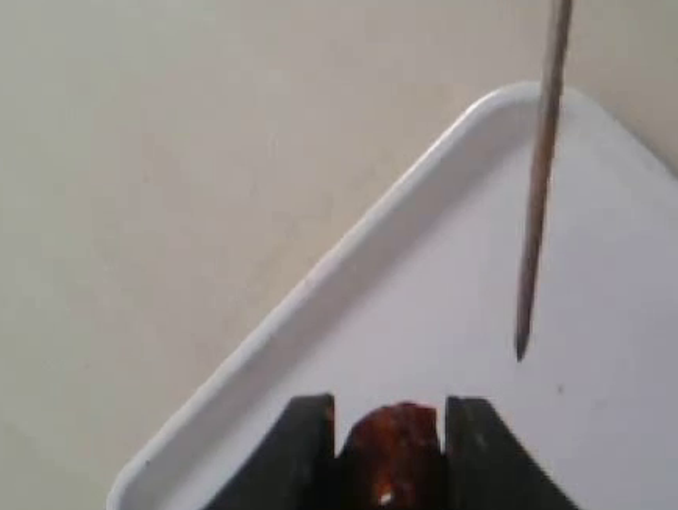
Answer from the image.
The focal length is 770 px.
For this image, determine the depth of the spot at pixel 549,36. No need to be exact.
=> 25 cm
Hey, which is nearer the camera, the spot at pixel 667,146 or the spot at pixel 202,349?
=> the spot at pixel 667,146
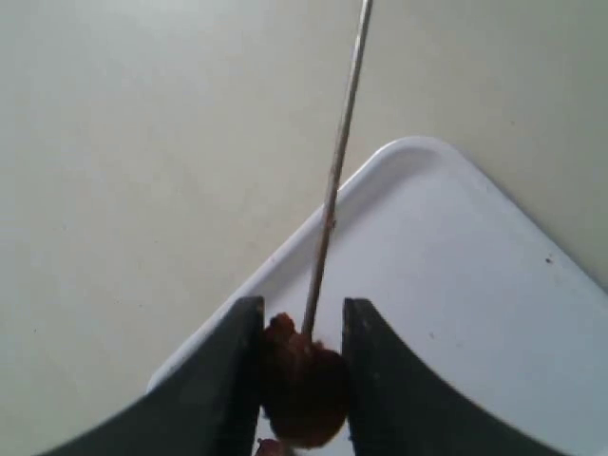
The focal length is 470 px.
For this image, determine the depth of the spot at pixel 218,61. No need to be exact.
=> 30 cm
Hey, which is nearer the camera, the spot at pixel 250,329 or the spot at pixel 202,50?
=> the spot at pixel 250,329
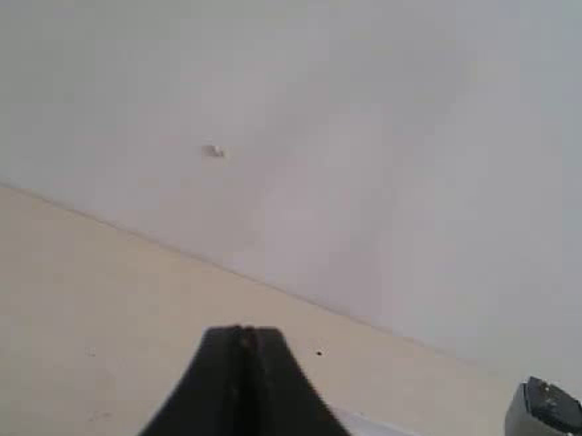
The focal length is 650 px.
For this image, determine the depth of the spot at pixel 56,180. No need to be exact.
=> 66 cm
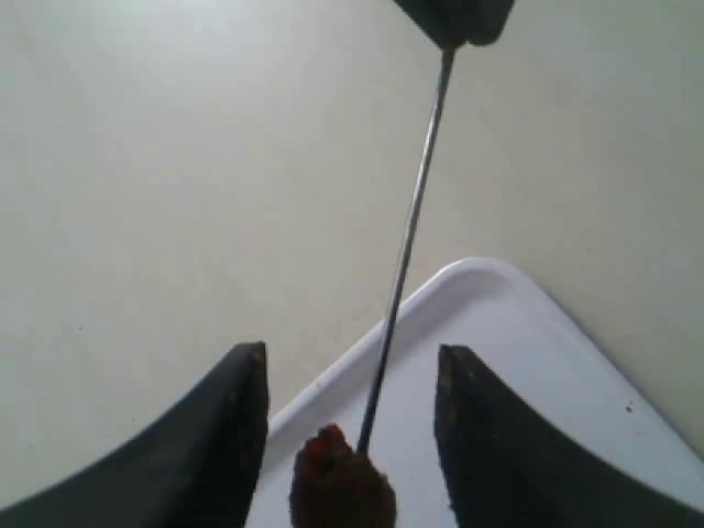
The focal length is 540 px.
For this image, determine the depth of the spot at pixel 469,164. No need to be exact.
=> 27 cm
